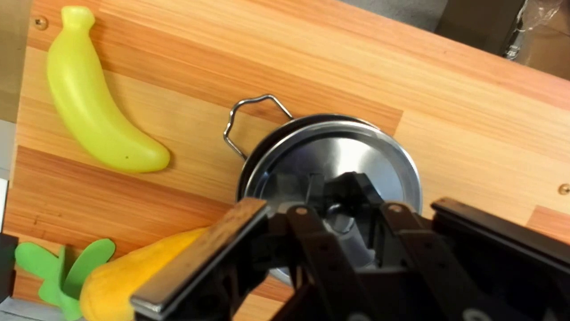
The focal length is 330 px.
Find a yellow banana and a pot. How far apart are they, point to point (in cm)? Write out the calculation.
Yellow banana: pixel (117, 144), depth ≈ 18.1 cm
Pot: pixel (327, 144), depth ≈ 17.1 cm
Difference in the image plane ≈ 11.5 cm
Depth difference = 18.1 − 17.1 = 1.0 cm
Total distance = √(difference in the image plane² + depth difference²) = √(11.5² + 1.0²) = 11.5 cm
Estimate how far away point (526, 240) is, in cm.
10.4
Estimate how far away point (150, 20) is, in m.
0.186
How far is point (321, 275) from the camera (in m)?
0.085
